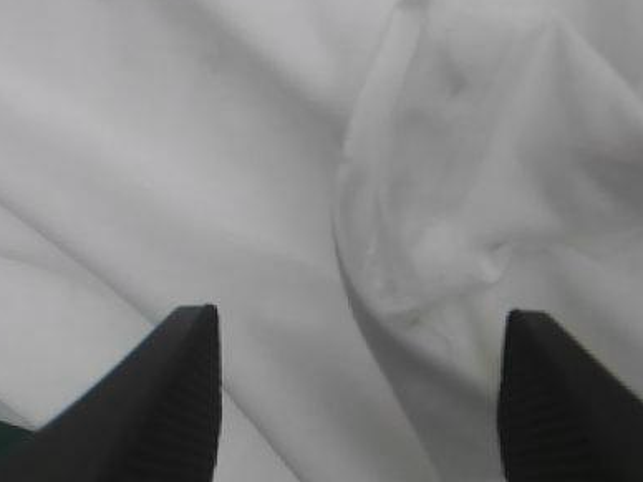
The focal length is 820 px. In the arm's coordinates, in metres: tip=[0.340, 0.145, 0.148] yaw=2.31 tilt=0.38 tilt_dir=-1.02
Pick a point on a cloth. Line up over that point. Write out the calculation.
Cloth: pixel (108, 9)
Going straight down, the gripper lands at: (431, 268)
Error right in the image ≈ -0.080 m
Error up in the image ≈ 0.043 m
Image right, in the arm's axes = (cos(yaw), sin(yaw)) = (cos(2.31), sin(2.31)) = (-0.674, 0.739)
Image up, in the arm's axes = (-sin(yaw), cos(yaw)) = (-0.739, -0.674)
Move = error right · image right + error up · image up = -0.080 · (-0.674, 0.739) + 0.043 · (-0.739, -0.674) = (0.022, -0.088) m
New position = tip + move = (0.340, 0.145) + (0.022, -0.088) = (0.362, 0.057) m
Length of the move = √(0.022² + (-0.088)²) = 0.091 m
Lined up to begin with (within 0.02 m)? 0.091 ≥ 0.02, so no
